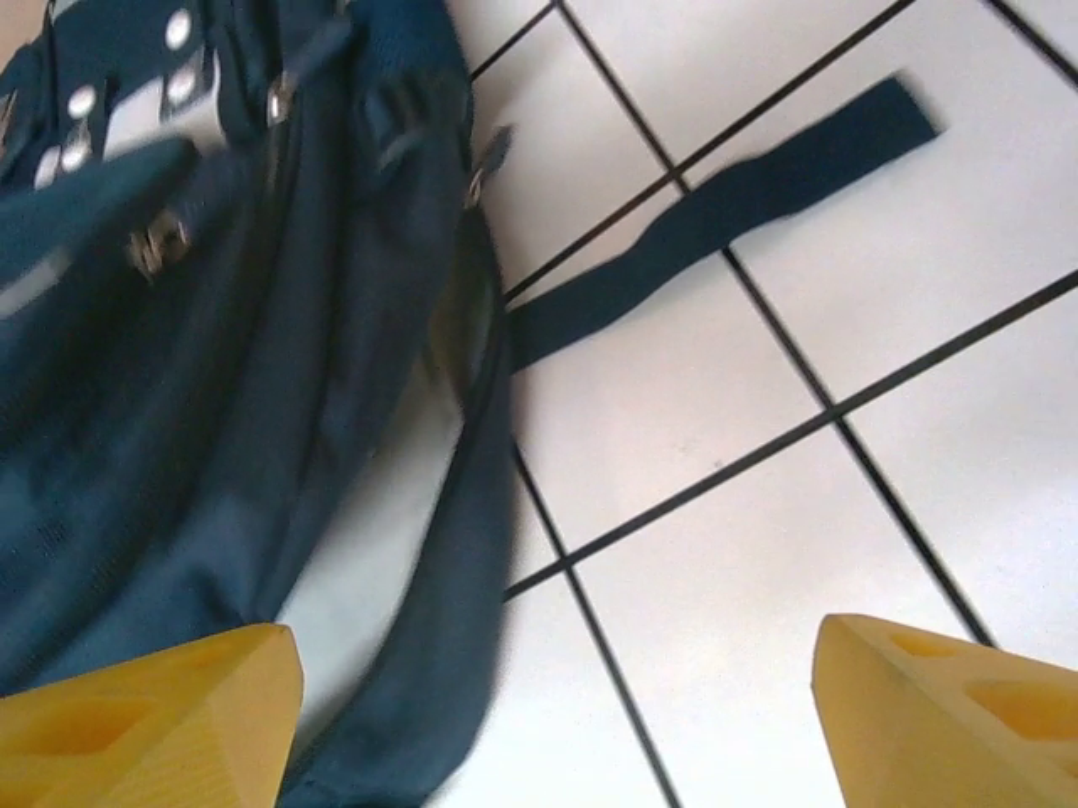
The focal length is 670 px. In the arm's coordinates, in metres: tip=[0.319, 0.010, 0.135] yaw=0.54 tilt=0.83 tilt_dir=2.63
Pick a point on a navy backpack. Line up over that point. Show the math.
Navy backpack: pixel (256, 327)
Going straight down, the gripper lands at: (749, 606)
Error right in the image ≈ -0.129 m
Error up in the image ≈ 0.088 m
Image right, in the arm's axes = (cos(yaw), sin(yaw)) = (cos(0.54), sin(0.54)) = (0.858, 0.514)
Image up, in the arm's axes = (-sin(yaw), cos(yaw)) = (-0.514, 0.858)
Move = error right × image right + error up × image up = -0.129 × (0.858, 0.514) + 0.088 × (-0.514, 0.858) = (-0.156, 0.009) m
Goal = tip + move = (0.319, 0.010) + (-0.156, 0.009) = (0.163, 0.019) m
Length of the move = √((-0.156)² + 0.009²) = 0.156 m
Lined up before the move (within 0.02 m)? 0.156 ≥ 0.02, so no
